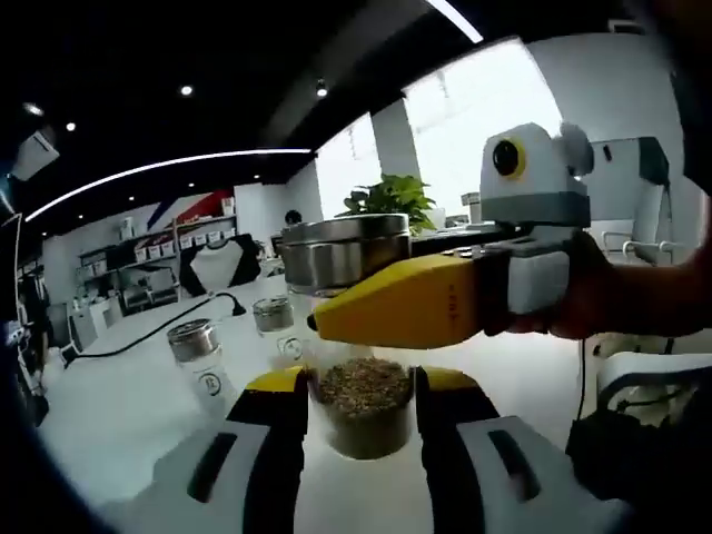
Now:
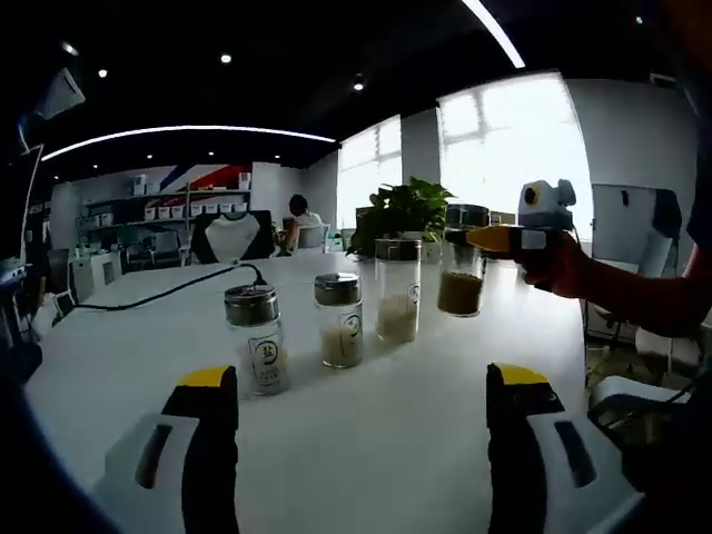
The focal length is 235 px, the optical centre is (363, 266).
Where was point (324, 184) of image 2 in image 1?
[306, 195]
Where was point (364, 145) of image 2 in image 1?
[339, 149]
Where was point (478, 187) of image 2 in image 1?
[454, 169]
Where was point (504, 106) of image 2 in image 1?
[469, 82]
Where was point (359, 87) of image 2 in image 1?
[323, 92]
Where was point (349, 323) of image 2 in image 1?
[292, 345]
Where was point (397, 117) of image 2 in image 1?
[367, 115]
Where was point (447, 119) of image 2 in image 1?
[415, 107]
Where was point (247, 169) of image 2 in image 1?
[229, 194]
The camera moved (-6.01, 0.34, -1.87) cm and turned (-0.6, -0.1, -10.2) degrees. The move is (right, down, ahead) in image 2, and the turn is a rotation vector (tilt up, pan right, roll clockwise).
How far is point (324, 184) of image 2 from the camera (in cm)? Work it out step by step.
Same point in image 1: (306, 195)
Lens distortion: small
Without the rotation = (306, 195) rotated by (0.6, 0.1, 10.2) degrees = (320, 183)
Shift in x = 320 − 324 = -4 px, too small to triangulate
Estimated depth ≈ 467.9 cm
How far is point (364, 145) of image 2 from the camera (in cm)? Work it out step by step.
Same point in image 1: (339, 149)
Lens distortion: too large to triangulate
Estimated depth ≈ 366.1 cm
